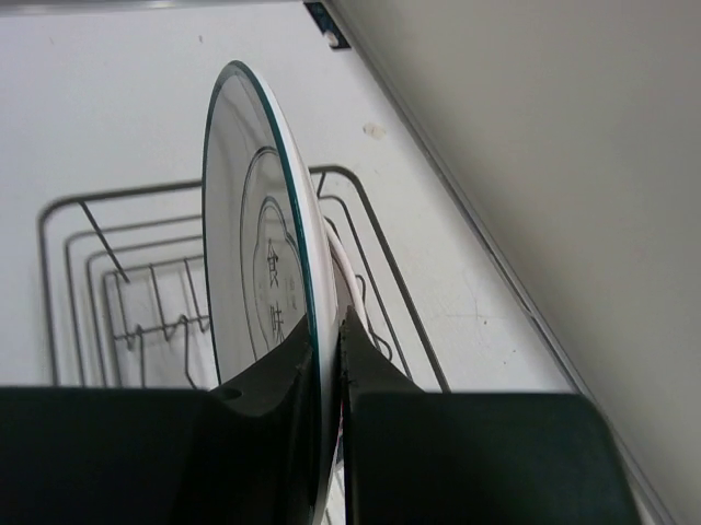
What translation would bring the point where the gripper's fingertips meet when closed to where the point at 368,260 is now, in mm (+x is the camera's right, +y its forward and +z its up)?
(26, 338, 26)

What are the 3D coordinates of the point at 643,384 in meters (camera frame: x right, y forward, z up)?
(0.299, 0.434, -0.118)

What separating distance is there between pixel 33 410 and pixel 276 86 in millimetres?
588

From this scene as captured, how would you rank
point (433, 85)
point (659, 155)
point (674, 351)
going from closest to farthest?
point (659, 155), point (674, 351), point (433, 85)

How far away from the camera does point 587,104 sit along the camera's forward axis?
15.65 inches

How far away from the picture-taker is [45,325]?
0.37 metres

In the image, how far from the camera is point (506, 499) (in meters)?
0.03

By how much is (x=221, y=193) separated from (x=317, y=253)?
0.14 metres

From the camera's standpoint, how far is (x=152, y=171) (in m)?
0.46

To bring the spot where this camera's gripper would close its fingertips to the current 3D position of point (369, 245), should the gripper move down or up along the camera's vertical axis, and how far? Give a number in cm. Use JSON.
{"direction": "up", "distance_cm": 4.4}

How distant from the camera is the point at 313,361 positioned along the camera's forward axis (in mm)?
104

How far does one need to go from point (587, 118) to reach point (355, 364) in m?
0.41

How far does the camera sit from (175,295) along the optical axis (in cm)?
40.9

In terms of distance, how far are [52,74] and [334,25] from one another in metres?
0.39

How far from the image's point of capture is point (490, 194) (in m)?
0.53

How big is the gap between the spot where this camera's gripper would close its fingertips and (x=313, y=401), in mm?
48

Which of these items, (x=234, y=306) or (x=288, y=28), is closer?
(x=234, y=306)

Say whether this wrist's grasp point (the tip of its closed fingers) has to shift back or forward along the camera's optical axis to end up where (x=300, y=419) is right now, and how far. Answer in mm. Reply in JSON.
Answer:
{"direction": "back", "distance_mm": 69}

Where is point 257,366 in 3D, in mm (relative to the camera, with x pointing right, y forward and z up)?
(-20, 93, -21)

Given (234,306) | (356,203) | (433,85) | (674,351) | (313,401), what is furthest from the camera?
(433,85)

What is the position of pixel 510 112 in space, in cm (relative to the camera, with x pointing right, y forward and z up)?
(17.7, 47.1, 17.4)

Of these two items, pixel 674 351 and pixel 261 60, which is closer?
pixel 674 351

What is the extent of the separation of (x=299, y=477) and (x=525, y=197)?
474 millimetres

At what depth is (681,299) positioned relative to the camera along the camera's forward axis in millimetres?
377

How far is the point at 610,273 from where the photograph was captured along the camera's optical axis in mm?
428

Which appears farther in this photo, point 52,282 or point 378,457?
point 52,282

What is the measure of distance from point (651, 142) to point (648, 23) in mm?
93
